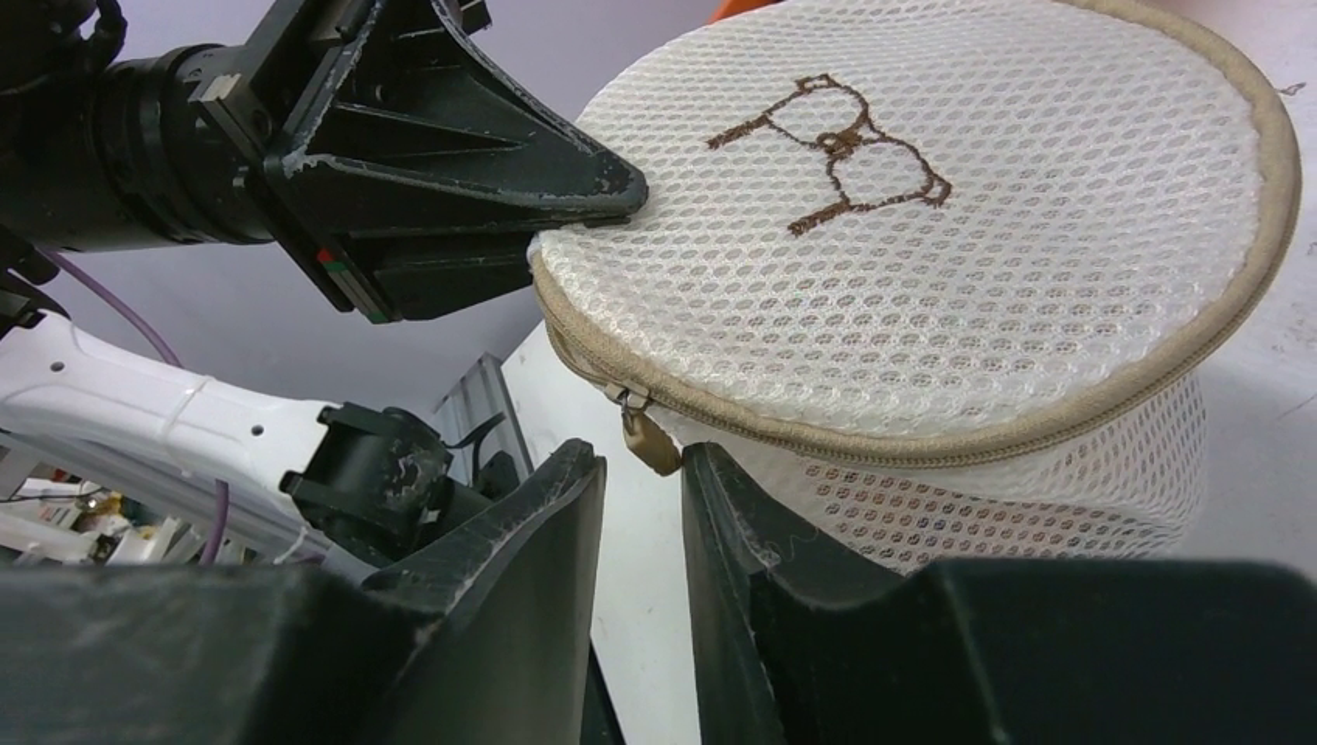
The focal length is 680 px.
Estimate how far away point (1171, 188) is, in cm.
13.1
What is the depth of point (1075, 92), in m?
0.151
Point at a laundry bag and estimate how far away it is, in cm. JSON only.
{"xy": [945, 255], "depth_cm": 13.4}
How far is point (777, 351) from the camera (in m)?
0.128
